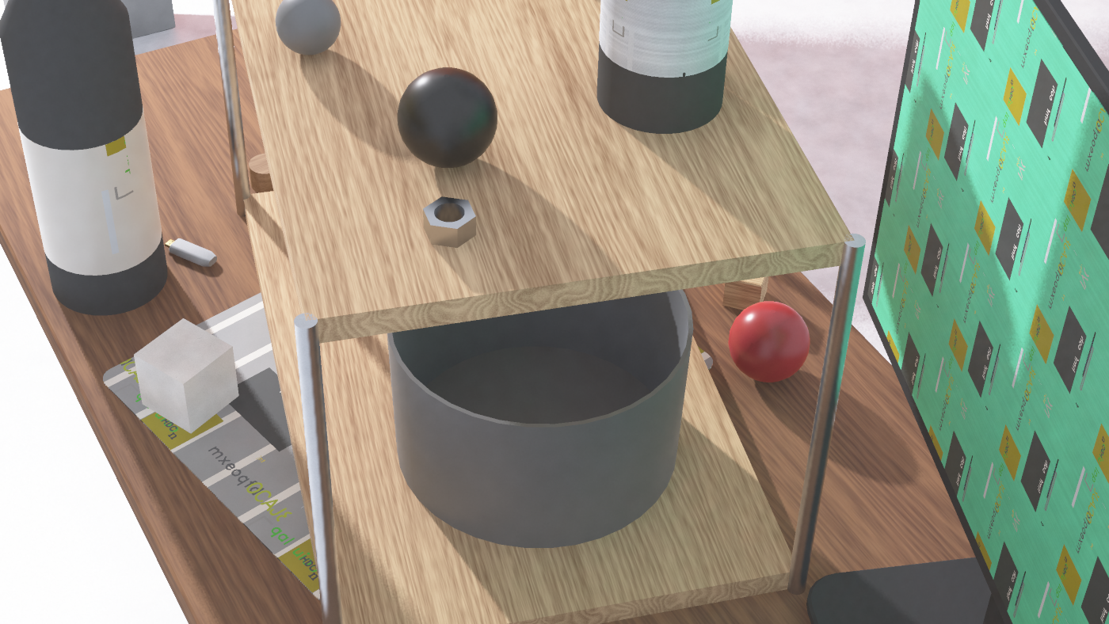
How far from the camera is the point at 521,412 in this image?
1.301 meters

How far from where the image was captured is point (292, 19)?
3.657 feet

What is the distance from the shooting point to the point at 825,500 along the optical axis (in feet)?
4.176

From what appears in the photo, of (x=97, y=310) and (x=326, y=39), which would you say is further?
(x=97, y=310)

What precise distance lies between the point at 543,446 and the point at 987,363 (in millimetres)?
273

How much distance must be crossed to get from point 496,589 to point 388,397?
19.2 cm

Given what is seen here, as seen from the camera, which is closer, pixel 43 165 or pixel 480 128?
pixel 480 128

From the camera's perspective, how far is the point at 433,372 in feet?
4.329

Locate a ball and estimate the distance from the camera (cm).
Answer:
(308, 24), 111.4 cm

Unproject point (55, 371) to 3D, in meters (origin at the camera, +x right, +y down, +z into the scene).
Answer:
(-0.614, 0.074, 2.281)

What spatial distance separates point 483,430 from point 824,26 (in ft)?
6.206

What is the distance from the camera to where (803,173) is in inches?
41.86

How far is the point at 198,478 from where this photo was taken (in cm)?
127.5

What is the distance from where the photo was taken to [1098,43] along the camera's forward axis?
2.883 metres

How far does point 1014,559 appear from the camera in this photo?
3.442 ft

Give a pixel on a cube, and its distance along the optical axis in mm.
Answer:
(186, 375), 1280 mm

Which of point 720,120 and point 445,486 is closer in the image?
point 720,120

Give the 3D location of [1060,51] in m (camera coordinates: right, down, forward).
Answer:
(0.252, -0.130, 0.925)

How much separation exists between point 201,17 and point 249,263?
1.525 m
